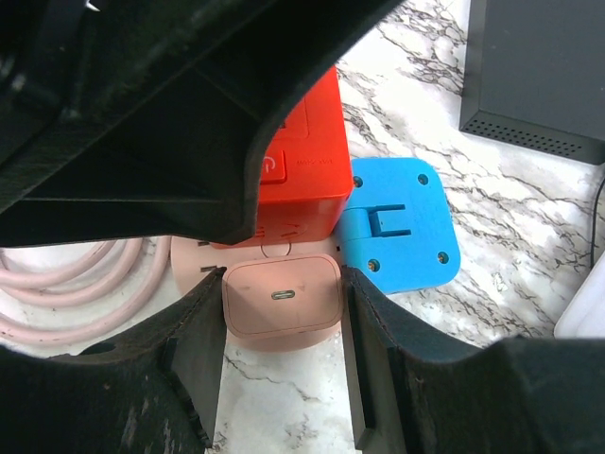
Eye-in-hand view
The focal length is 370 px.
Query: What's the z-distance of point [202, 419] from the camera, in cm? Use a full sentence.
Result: The photo places point [202, 419] at a depth of 10.1cm.
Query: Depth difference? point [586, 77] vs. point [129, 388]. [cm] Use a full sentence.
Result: From the viewpoint, point [586, 77] is farther than point [129, 388] by approximately 17.3cm.
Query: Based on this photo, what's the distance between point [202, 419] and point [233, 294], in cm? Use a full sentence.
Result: The estimated distance from point [233, 294] to point [202, 419] is 4.1cm.
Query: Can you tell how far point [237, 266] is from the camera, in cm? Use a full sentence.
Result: Point [237, 266] lies at roughly 13.2cm from the camera.
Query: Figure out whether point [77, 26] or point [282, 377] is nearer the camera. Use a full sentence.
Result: Of point [282, 377] and point [77, 26], the shallower in depth is point [77, 26].
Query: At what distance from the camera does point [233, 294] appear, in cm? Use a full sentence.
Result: From the lens, point [233, 294] is about 13.0cm away.
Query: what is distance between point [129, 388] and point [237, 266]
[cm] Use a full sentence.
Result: distance from point [129, 388] to point [237, 266] is roughly 7.2cm
